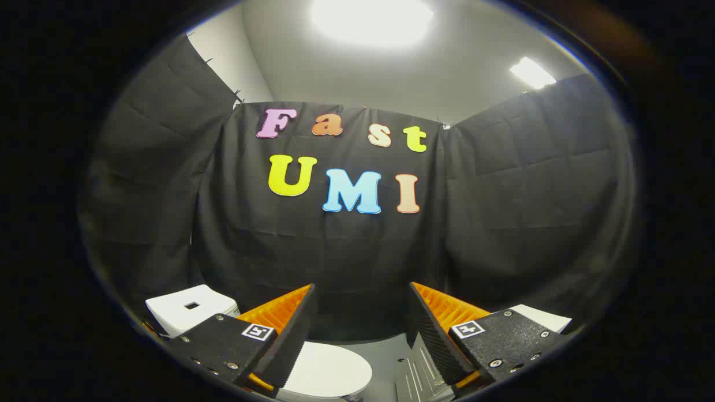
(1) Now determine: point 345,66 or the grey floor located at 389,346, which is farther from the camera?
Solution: point 345,66
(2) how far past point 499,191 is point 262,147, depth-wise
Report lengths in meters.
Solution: 0.37
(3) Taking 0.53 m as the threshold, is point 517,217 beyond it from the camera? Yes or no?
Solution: Yes.
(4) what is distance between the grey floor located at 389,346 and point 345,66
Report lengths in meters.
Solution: 3.71
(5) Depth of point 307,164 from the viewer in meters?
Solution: 1.25
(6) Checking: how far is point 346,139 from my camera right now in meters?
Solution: 1.37
